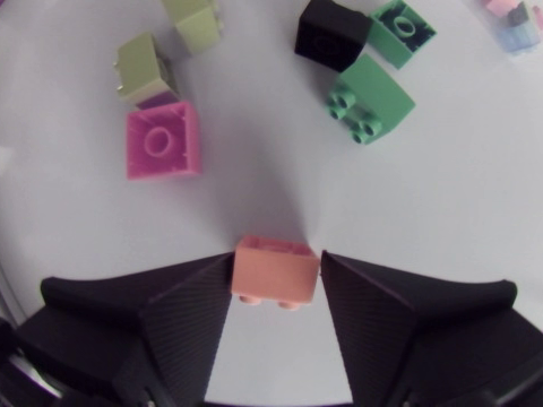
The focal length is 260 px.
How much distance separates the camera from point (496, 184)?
0.122m

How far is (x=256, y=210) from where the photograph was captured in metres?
0.123

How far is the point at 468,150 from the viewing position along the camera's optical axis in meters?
0.122

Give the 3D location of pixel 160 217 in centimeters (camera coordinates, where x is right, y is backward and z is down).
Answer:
(-5.7, -12.4, 0.8)

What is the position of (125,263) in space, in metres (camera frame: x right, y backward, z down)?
(-0.082, -0.124, 0.034)

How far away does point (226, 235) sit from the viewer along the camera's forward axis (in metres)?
0.124

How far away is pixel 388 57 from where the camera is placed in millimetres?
116

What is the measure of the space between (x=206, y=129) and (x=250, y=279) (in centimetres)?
7.6

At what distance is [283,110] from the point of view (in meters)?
0.123

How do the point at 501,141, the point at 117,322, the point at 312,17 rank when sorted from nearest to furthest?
the point at 117,322
the point at 312,17
the point at 501,141

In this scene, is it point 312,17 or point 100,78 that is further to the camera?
point 100,78

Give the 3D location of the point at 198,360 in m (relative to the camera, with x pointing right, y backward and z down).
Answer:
(-0.024, -0.071, 0.051)

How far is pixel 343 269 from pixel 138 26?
0.595 ft

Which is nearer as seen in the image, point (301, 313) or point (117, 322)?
point (117, 322)

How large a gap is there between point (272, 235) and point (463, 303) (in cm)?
9.3

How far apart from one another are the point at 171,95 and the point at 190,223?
0.209 feet

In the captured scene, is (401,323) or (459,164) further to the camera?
(459,164)

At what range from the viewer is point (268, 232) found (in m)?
0.124

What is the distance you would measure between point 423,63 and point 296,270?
5.58 inches

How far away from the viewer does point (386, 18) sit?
0.105 meters

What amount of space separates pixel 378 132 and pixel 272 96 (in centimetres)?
5.6

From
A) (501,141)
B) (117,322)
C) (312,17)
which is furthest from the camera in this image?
(501,141)

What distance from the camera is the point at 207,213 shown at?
124mm
